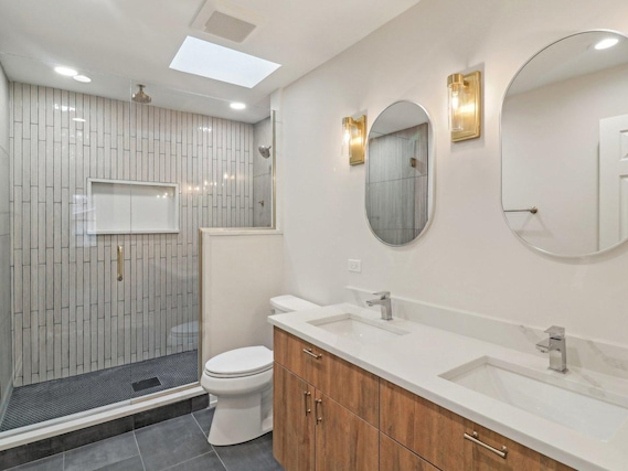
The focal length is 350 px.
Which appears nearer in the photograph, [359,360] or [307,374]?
[359,360]

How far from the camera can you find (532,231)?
145cm

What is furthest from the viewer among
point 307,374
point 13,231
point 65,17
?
point 13,231

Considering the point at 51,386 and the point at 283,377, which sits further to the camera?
the point at 51,386

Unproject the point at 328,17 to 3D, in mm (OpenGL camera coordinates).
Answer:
(83, 1255, -2025)

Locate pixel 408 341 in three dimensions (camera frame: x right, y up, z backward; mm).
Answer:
(429, -479, -1592)

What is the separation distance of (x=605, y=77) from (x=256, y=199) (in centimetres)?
250

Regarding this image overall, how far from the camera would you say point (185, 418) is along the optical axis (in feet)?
8.42

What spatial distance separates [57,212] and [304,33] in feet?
7.29

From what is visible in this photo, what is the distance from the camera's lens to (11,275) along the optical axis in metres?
2.59

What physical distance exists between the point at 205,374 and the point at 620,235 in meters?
2.30

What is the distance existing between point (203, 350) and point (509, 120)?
2546mm

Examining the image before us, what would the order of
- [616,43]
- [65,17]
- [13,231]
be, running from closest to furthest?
[616,43] → [65,17] → [13,231]

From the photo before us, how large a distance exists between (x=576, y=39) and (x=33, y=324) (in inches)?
144

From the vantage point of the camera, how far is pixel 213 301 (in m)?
2.79

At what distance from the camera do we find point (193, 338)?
9.92ft

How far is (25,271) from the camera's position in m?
2.65

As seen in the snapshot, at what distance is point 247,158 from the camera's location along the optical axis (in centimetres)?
327

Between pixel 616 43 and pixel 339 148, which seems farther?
pixel 339 148

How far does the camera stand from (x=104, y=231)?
2.81 meters

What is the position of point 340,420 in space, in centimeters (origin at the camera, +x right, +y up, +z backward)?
(11, -80, -152)

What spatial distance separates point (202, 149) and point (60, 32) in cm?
121

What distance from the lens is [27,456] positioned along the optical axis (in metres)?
2.09
